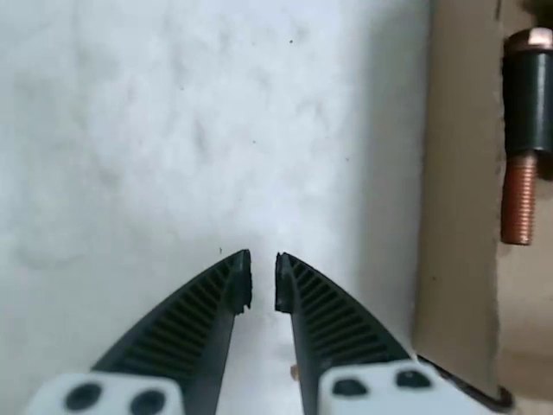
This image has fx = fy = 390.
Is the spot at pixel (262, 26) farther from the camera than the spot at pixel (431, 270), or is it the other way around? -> the spot at pixel (262, 26)
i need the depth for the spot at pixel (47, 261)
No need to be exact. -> 5 inches
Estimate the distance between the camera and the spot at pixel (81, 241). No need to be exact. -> 6 inches
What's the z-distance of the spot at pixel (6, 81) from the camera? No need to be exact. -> 6 inches
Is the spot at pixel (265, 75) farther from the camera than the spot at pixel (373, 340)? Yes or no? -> yes
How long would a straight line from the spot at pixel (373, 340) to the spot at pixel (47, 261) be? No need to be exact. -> 5 inches
